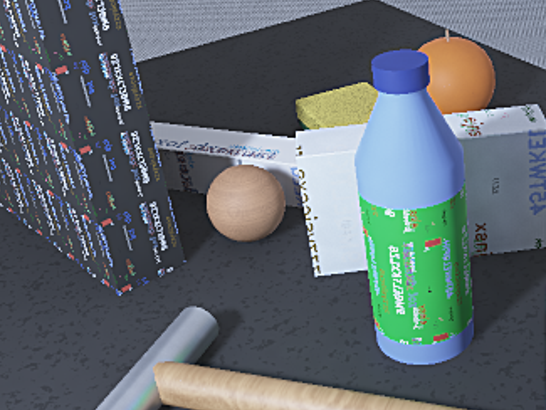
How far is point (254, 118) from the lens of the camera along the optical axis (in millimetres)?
902

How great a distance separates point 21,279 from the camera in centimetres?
70.9

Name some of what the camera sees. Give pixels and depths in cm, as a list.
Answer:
- ball [246, 202]: 67.0 cm
- hammer [294, 407]: 50.5 cm
- bottle [414, 217]: 49.9 cm

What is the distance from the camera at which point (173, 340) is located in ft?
1.867

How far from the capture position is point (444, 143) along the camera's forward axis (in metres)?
0.492

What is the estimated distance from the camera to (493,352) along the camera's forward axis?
547mm

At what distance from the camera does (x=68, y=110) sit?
1.976ft

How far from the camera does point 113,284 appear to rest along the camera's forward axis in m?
0.668

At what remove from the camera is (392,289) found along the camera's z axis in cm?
52.9
